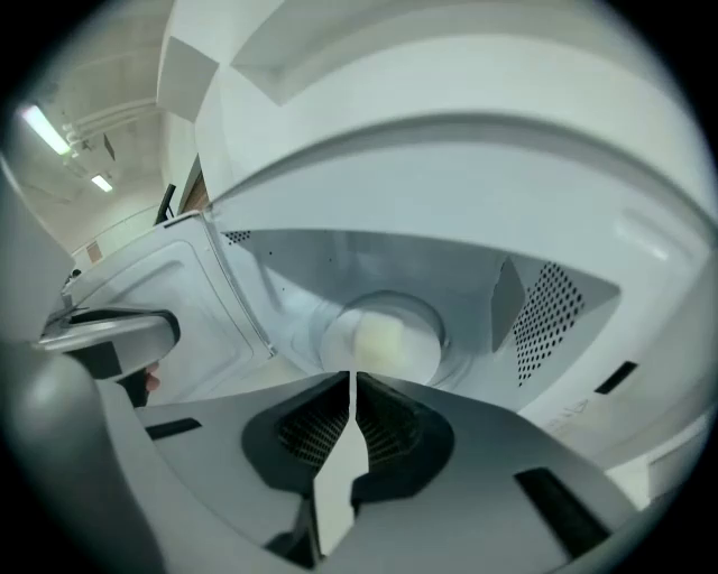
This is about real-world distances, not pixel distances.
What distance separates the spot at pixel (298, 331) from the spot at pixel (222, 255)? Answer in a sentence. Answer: The distance separating the spot at pixel (298, 331) and the spot at pixel (222, 255) is roughly 6 inches.
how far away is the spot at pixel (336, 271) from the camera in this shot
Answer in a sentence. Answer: From the lens, the spot at pixel (336, 271) is about 14 inches away.
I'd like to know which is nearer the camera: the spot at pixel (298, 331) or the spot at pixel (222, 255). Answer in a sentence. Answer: When the spot at pixel (298, 331) and the spot at pixel (222, 255) are compared by distance to the camera, the closer is the spot at pixel (222, 255).
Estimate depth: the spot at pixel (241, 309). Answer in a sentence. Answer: The camera's distance to the spot at pixel (241, 309) comes out to 8 inches.
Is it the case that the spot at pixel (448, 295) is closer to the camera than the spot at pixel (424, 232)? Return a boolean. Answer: False
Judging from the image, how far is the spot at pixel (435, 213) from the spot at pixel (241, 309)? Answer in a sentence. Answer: As the crow flies, the spot at pixel (435, 213) to the spot at pixel (241, 309) is 10 inches.
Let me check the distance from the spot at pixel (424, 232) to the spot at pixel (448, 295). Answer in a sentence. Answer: The spot at pixel (424, 232) and the spot at pixel (448, 295) sit about 11 inches from each other.
